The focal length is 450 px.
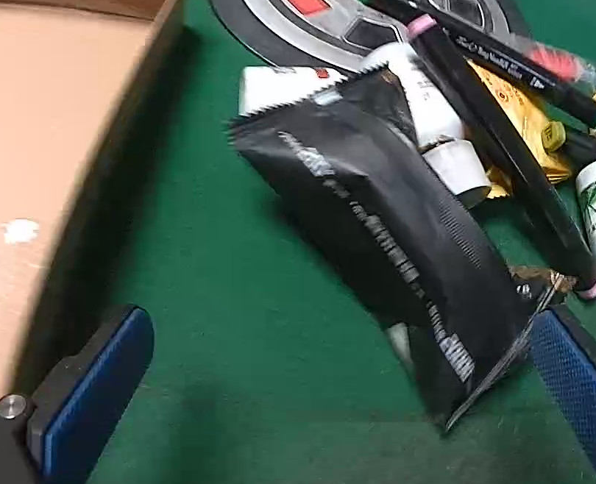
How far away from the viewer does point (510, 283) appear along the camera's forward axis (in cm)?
14.1

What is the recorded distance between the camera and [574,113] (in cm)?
19.7

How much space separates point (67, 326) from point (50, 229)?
0.126 ft

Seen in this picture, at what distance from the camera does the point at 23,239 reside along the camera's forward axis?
0.503 feet

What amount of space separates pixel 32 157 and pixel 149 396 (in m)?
0.11

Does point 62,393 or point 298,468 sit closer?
point 62,393

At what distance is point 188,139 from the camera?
190 mm

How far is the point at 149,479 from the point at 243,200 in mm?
112

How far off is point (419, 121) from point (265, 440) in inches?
5.41

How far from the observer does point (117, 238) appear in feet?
0.54

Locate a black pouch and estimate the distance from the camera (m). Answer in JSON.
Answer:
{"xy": [382, 226], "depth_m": 0.143}

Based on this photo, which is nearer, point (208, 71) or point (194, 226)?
point (194, 226)

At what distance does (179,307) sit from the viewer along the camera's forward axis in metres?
0.16

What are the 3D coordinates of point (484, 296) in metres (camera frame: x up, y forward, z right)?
(-0.019, 0.140, 0.061)

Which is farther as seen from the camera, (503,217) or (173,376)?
(503,217)

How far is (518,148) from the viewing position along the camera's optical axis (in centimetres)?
17.3

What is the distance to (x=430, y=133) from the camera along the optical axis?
17.7 cm

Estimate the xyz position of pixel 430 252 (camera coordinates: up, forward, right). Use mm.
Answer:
(-4, 141, 42)
